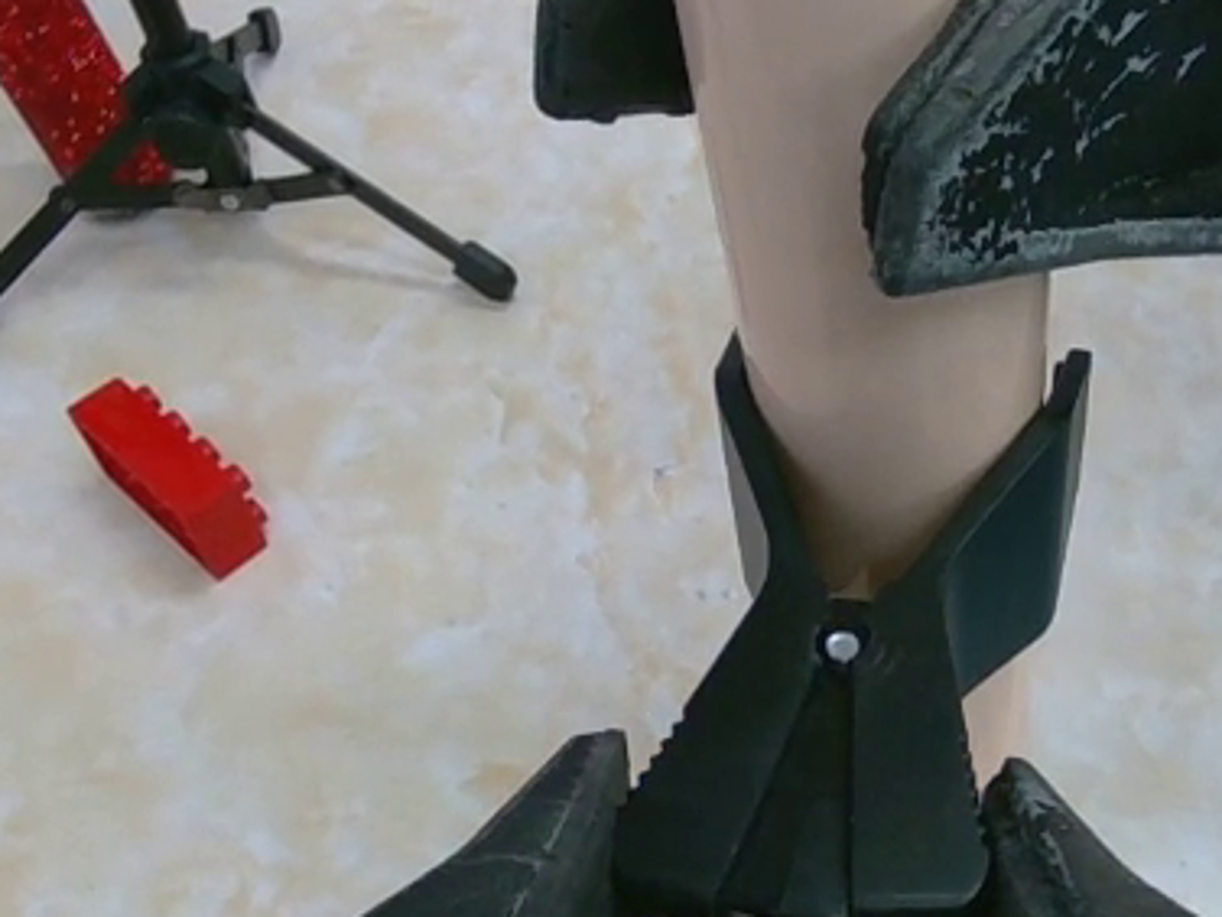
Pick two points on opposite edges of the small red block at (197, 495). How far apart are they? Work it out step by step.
Actual span ≈ 7.0 cm
Opposite edges: (94, 392), (257, 555)
Span in pixels = sqrt((257 - 94)^2 + (555 - 392)^2) = 231 px
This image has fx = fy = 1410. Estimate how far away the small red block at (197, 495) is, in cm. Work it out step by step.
Depth = focal length * actual span / span in pixels = 1410 * 7.0 / 231 = 42.7 cm
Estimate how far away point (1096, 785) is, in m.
0.387
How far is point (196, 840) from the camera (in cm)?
38.0
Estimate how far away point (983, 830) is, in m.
0.129
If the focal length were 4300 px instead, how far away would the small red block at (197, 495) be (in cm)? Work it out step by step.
Depth = focal length * actual span / span in pixels = 4300 * 7.0 / 231 = 130.3 cm
